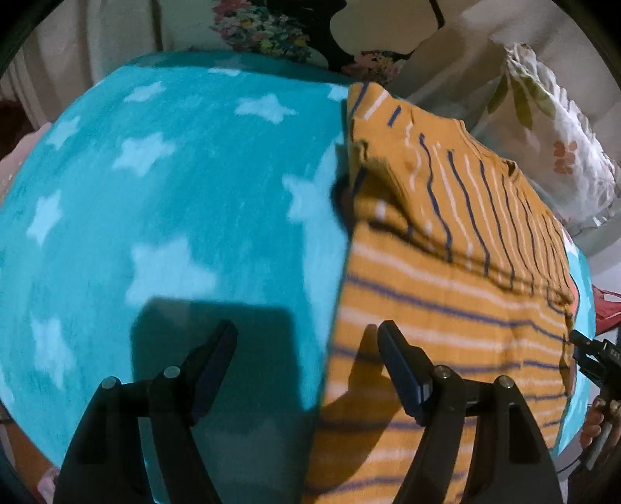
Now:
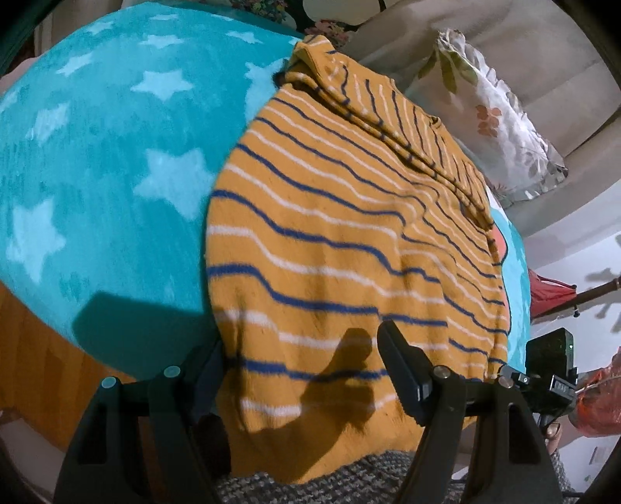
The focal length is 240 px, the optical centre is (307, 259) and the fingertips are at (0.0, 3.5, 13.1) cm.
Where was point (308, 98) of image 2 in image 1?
[395, 246]
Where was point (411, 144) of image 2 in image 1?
[513, 264]
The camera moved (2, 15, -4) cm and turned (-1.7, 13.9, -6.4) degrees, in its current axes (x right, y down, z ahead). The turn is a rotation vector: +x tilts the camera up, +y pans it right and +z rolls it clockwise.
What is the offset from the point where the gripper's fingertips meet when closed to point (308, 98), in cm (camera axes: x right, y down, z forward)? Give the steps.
Same point in image 1: (395, 246)
Lens distortion: too large to triangulate
Depth by eye: about 19.4 cm
Right of the camera: about 0.1 cm
Down from the camera: about -15.7 cm
Offset = (right, down, depth) - fingertips = (0.1, -15.7, 19.4) - (0.0, 3.5, 13.1) = (0.1, -19.2, 6.3) cm
Between the fingers? no
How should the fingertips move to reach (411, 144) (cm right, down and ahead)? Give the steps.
Same point in image 1: (513, 264)
Lens distortion: too large to triangulate
Depth by eye: about 23.6 cm
Right of the camera: about 12.1 cm
Down from the camera: about -13.4 cm
Offset = (right, down, depth) - fingertips = (12.1, -13.4, 23.6) - (0.0, 3.5, 13.1) = (12.1, -16.9, 10.5) cm
Between the fingers? no
